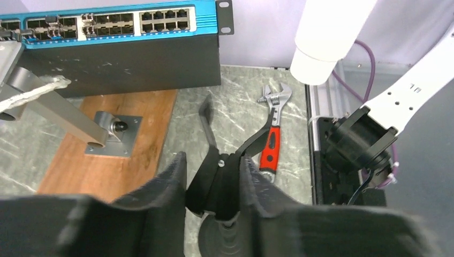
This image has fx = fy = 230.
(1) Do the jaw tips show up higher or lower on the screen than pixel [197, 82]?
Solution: Lower
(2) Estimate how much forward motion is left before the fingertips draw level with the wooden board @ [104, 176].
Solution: 13.1 centimetres
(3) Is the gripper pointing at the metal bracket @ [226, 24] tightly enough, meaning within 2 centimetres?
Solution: Yes
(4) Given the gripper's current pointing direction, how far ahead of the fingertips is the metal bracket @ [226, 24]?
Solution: 19.1 centimetres
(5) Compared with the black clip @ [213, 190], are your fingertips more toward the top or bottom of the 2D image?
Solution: Top
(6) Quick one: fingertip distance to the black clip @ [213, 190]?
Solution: 2.7 centimetres
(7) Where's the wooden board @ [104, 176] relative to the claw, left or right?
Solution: Left
